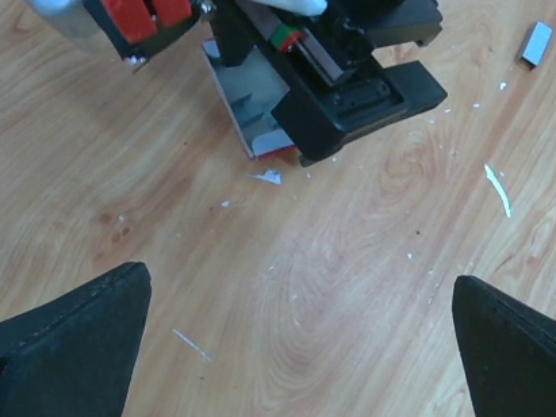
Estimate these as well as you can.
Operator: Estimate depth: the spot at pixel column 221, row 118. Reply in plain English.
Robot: The spot at pixel column 221, row 118 sits about 11.2 inches away.
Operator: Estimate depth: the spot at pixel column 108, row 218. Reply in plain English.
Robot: The spot at pixel column 108, row 218 sits about 10.2 inches away.
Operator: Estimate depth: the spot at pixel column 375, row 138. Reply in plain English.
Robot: The spot at pixel column 375, row 138 sits about 11.8 inches away.
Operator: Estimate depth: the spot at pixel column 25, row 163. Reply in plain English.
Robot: The spot at pixel column 25, row 163 sits about 10.1 inches away.
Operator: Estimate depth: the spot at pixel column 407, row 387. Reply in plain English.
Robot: The spot at pixel column 407, row 387 sits about 10.4 inches away.
